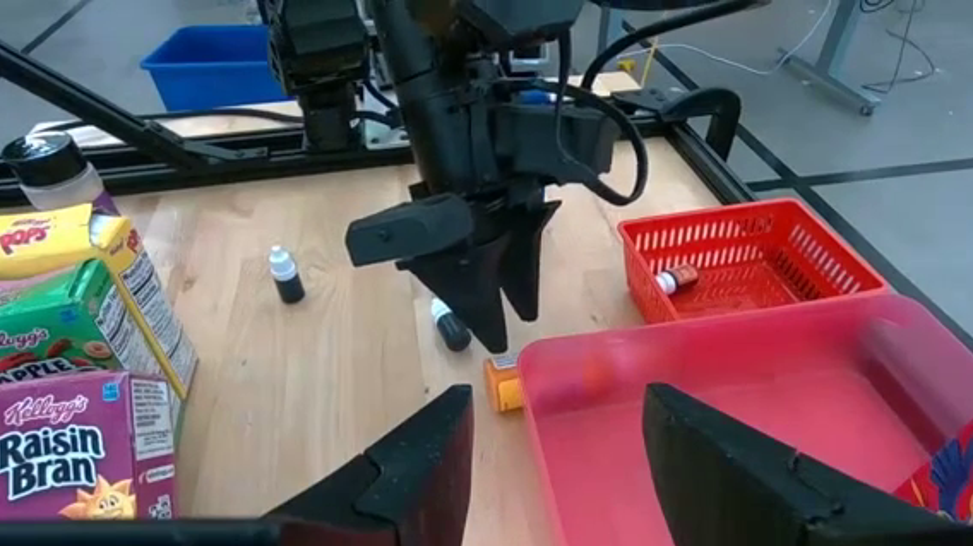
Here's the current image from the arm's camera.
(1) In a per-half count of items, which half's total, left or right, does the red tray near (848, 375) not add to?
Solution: Left
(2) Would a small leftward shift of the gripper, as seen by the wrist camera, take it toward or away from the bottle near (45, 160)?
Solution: Toward
